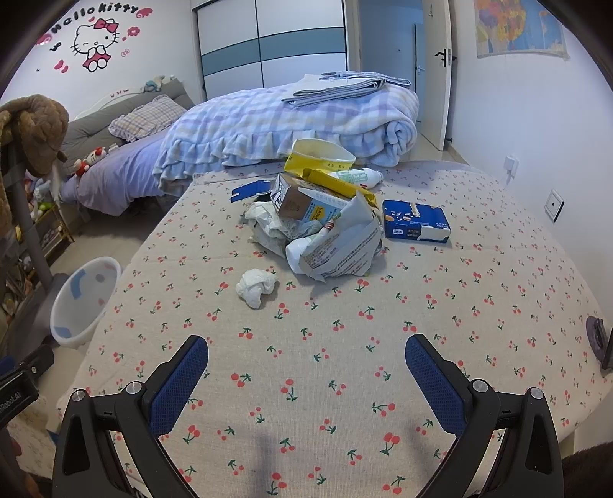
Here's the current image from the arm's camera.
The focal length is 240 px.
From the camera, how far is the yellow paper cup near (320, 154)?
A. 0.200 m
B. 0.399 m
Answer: B
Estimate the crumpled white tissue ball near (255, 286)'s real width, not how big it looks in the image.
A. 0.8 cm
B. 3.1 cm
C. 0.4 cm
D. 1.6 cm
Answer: B
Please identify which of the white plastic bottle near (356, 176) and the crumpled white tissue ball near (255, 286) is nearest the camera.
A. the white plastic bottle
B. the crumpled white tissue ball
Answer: B
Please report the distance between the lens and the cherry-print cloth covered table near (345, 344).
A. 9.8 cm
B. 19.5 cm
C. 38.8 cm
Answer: B
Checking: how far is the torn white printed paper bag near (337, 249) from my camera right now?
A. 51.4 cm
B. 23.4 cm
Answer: B
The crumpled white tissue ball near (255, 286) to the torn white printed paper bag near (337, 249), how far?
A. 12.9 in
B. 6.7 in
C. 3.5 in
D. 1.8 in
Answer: C
